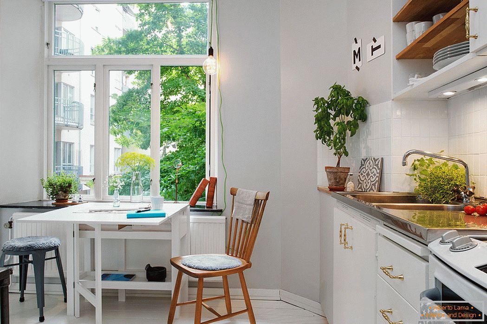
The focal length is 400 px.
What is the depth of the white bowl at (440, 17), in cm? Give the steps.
Endpoints: (432, 23), (446, 12)
Physical span ≈ 9.4 cm
Span in pixels = √((446 - 432)² + (23 - 12)²) = 18 px
Depth = focal length × physical span / span in pixels = 400 × 9.4 / 18 = 208.9 cm
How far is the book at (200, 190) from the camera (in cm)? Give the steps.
Endpoints: (206, 178), (190, 206)
Physical span ≈ 28.9 cm
Span in pixels = √((206 - 190)² + (206 - 178)²) = 32 px
Depth = focal length × physical span / span in pixels = 400 × 28.9 / 32 = 361.2 cm
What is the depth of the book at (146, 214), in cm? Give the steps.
Endpoints: (126, 214), (165, 213)
Physical span ≈ 28.2 cm
Span in pixels = √((165 - 126)² + (214 - 213)²) = 39 px
Depth = focal length × physical span / span in pixels = 400 × 28.2 / 39 = 289.2 cm
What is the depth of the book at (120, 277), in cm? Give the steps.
Endpoints: (101, 276), (134, 277)
Physical span ≈ 28.4 cm
Span in pixels = √((134 - 101)² + (277 - 276)²) = 33 px
Depth = focal length × physical span / span in pixels = 400 × 28.4 / 33 = 344.2 cm
